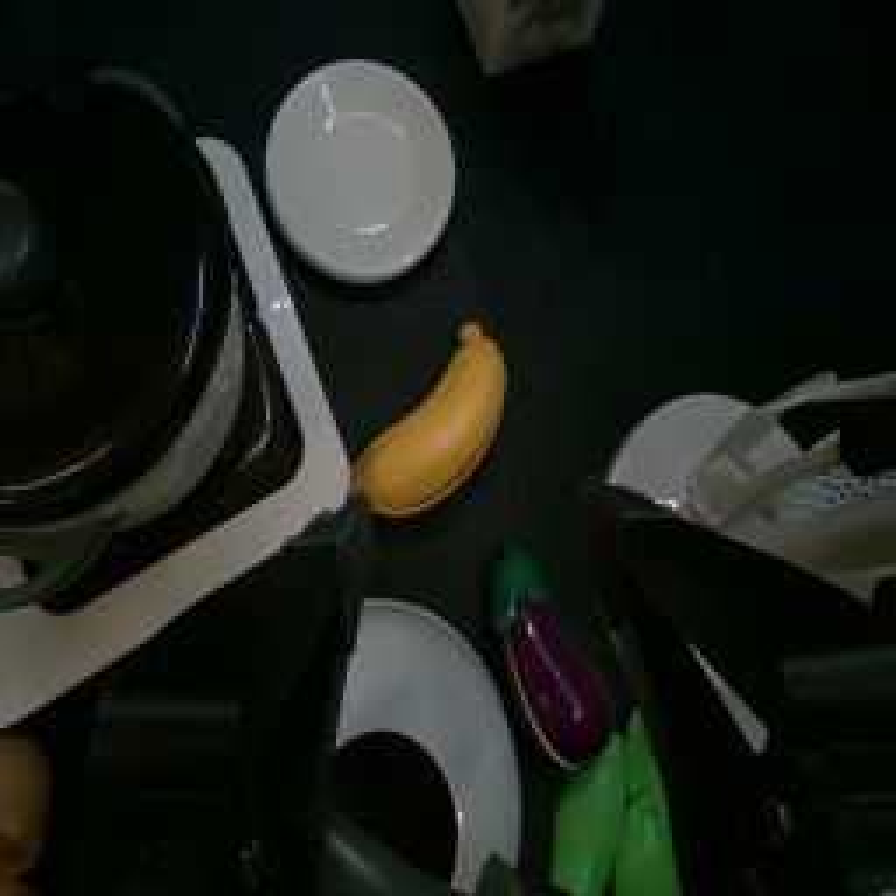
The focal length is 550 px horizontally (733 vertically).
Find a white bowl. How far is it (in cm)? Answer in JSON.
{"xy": [365, 166], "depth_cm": 30.1}
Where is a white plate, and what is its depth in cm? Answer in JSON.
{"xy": [418, 705], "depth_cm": 24.5}
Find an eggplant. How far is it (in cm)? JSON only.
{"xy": [561, 670], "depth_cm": 23.4}
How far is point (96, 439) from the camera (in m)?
0.155
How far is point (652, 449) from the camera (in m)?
0.295
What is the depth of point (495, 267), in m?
0.310
